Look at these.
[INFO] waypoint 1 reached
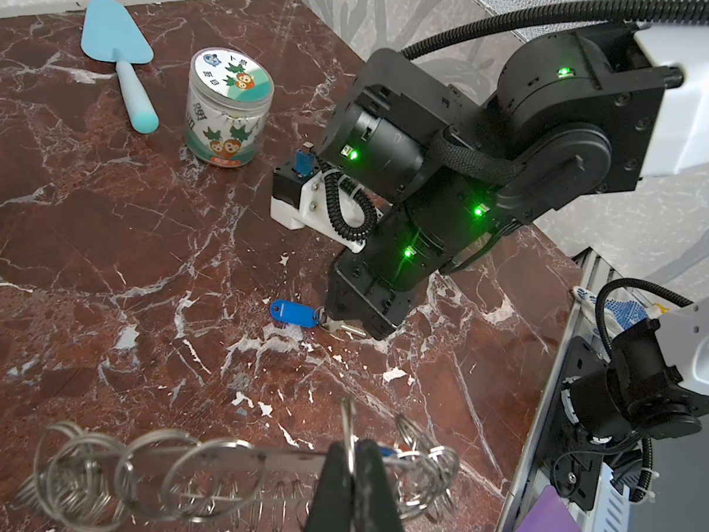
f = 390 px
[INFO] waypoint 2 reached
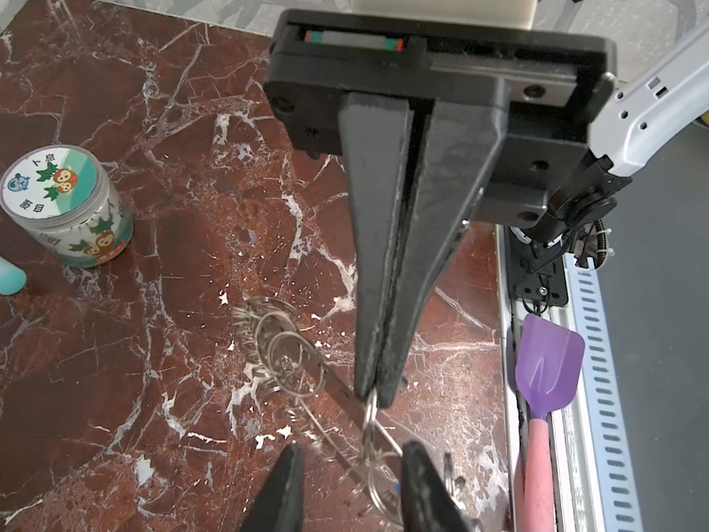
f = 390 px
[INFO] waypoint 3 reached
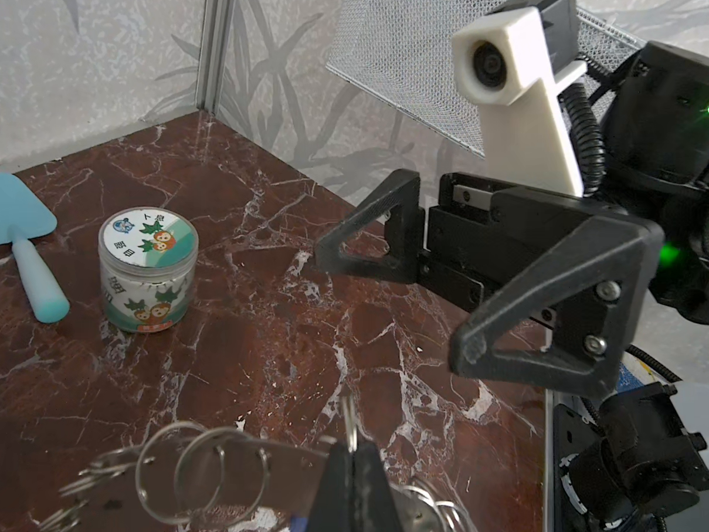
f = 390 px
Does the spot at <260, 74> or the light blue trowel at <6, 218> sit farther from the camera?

the spot at <260, 74>

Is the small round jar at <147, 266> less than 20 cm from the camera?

no

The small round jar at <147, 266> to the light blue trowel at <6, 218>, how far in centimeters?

20.0 cm

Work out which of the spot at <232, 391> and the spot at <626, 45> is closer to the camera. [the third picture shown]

the spot at <232, 391>

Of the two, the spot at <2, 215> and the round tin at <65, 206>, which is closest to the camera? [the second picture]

the round tin at <65, 206>

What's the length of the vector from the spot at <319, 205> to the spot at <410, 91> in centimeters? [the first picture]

12.8 cm

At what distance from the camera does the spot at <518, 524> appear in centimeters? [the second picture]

37.9 cm

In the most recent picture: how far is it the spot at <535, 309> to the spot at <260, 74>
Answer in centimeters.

71.0 cm

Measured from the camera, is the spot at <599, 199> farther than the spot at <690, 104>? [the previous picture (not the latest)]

yes

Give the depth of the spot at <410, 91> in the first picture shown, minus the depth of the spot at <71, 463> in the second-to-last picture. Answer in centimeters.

-14.8 cm

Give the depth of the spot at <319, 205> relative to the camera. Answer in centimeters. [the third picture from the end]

31.0 cm

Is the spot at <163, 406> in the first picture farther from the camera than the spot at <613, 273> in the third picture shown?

yes

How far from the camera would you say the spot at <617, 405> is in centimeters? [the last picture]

39.8 cm

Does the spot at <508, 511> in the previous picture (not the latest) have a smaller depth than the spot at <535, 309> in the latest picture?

no

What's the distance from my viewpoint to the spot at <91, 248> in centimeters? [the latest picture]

44.3 cm

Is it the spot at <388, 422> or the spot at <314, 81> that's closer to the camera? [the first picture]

the spot at <388, 422>

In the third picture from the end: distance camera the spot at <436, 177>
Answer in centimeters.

23.8 cm

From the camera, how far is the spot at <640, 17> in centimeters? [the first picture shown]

19.2 cm

